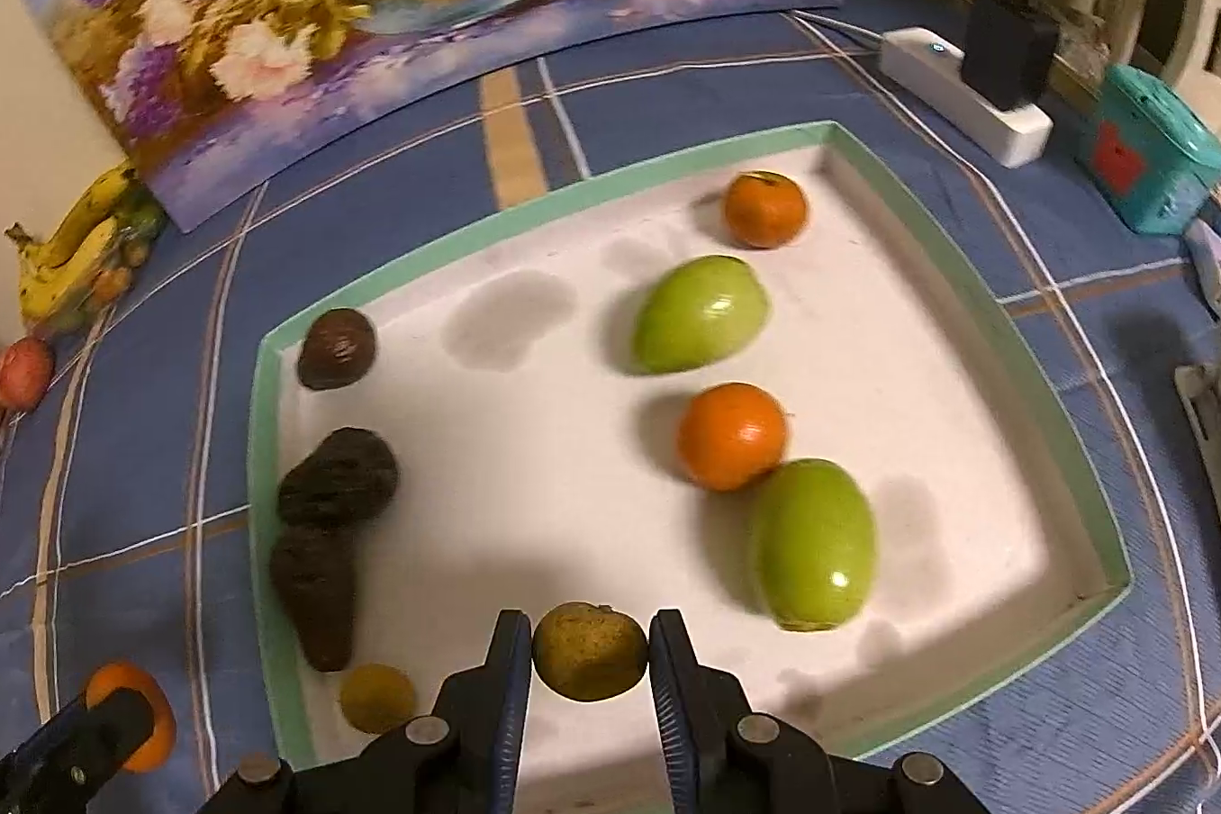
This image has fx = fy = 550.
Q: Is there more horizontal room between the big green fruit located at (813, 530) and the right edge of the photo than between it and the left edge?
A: no
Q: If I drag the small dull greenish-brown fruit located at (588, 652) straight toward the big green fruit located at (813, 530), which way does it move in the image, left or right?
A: right
